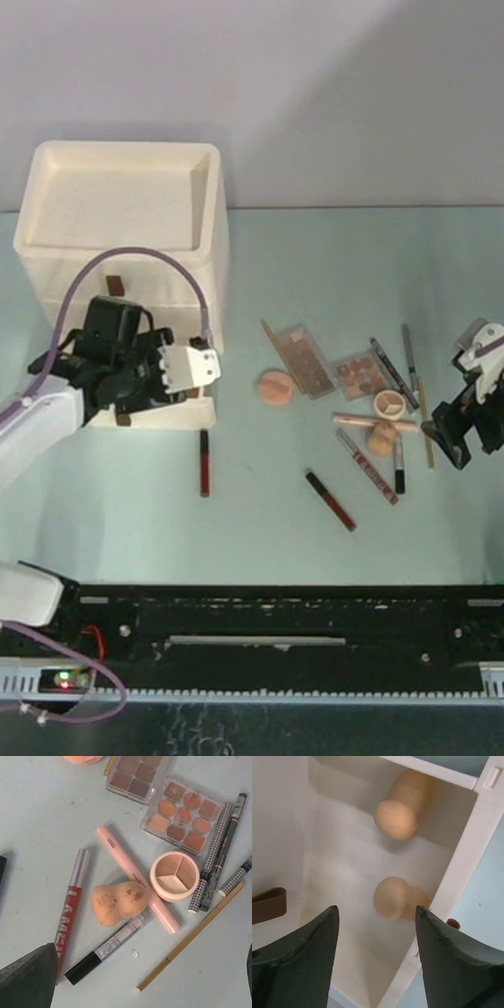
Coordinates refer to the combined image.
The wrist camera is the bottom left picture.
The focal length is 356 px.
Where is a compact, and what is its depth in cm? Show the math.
Location: (175, 875)
Edges: (174, 851), (174, 901)
Size in pixels = 901 - 851 = 50 px
True size ~ 5.1 cm
Depth = focal length * true size / size in pixels = 356 * 5.1 / 50 = 36.3 cm
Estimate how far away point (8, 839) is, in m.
0.350
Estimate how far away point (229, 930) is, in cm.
36.2
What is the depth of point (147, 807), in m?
0.377
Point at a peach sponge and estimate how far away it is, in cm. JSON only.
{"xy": [119, 901], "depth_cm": 31.7}
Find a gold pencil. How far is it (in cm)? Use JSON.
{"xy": [189, 935], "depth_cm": 35.2}
